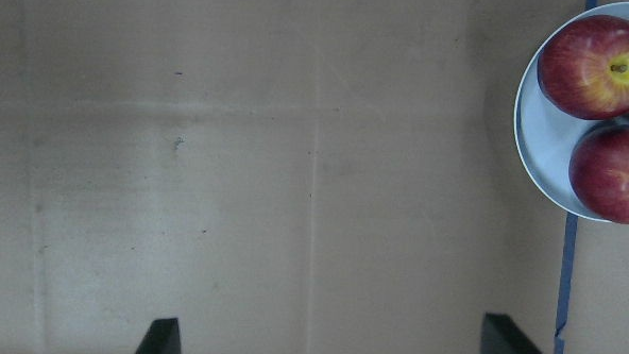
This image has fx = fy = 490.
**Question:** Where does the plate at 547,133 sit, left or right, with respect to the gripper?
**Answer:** right

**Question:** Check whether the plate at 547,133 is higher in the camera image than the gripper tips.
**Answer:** Yes.

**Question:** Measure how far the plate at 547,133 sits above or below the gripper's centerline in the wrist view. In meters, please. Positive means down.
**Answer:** -0.046

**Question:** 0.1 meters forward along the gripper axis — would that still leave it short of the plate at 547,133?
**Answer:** Yes.

